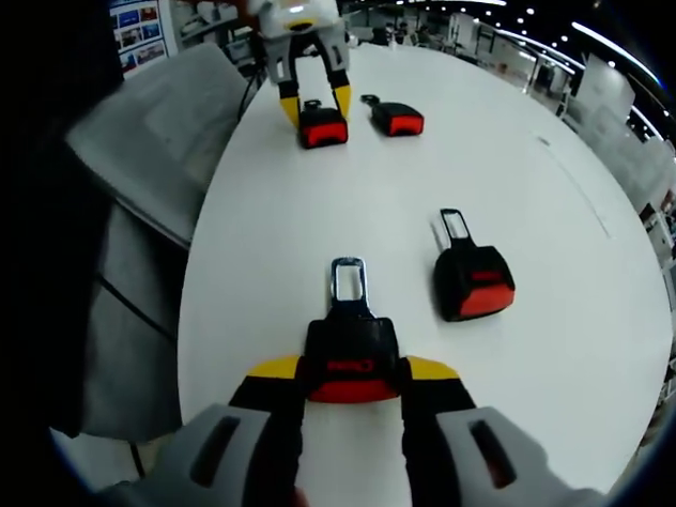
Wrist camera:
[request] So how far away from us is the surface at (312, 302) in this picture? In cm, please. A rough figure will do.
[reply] 14 cm.
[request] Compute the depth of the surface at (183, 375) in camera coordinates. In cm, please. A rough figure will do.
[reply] 11 cm.
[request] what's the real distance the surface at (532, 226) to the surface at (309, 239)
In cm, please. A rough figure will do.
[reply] 23 cm.
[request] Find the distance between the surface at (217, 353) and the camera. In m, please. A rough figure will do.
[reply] 0.13 m.
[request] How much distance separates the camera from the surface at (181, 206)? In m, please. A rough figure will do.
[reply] 0.20 m.
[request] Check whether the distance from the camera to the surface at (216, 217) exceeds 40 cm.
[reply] No.
